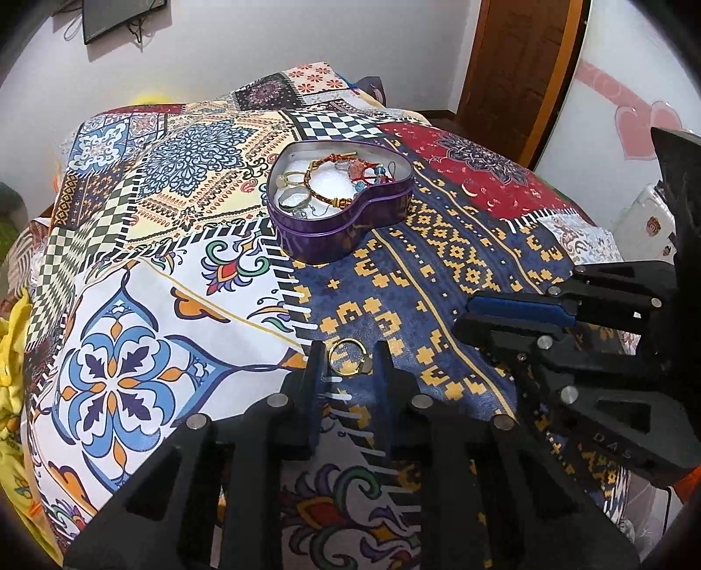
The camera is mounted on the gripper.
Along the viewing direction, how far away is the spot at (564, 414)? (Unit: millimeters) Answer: approx. 62 mm
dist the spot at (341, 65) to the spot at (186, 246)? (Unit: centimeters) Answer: approx. 155.1 cm
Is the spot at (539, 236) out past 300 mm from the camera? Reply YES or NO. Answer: NO
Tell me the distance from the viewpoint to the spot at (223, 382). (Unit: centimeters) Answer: approx. 9.4 cm
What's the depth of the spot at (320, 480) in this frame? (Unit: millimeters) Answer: approx. 73 mm
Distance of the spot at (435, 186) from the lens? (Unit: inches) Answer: approx. 8.2 in
